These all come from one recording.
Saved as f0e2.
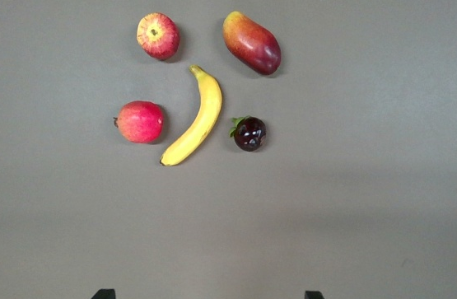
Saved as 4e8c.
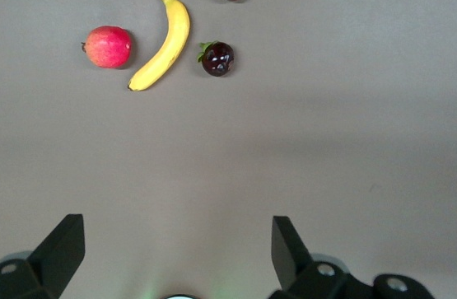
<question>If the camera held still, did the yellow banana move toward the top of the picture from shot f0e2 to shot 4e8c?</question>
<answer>yes</answer>
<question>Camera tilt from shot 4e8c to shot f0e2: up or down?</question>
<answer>up</answer>
